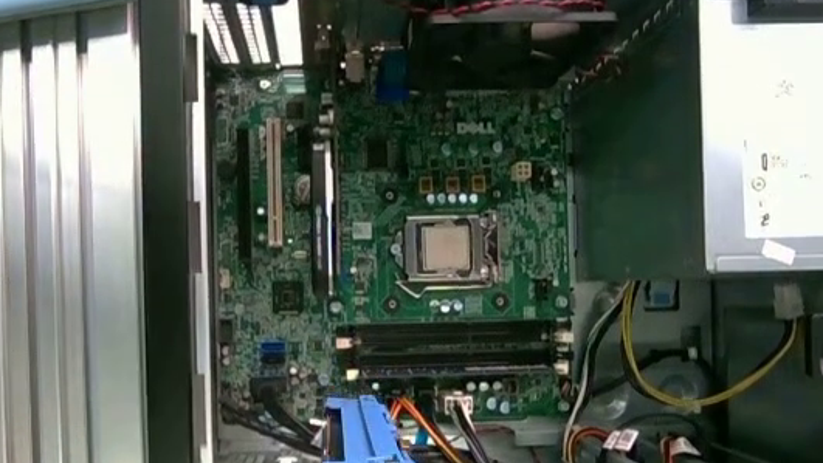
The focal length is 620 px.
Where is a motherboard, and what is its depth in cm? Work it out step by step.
Position in the image: (394, 253)
Edges: (392, 98), (392, 394)
Size in pixels = 394 - 98 = 296 px
Real size ~ 20.3 cm
Distance = focal length * real size / size in pixels = 620 * 20.3 / 296 = 42.5 cm
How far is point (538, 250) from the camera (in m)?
0.43
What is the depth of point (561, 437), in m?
0.43
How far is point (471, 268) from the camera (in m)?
0.42
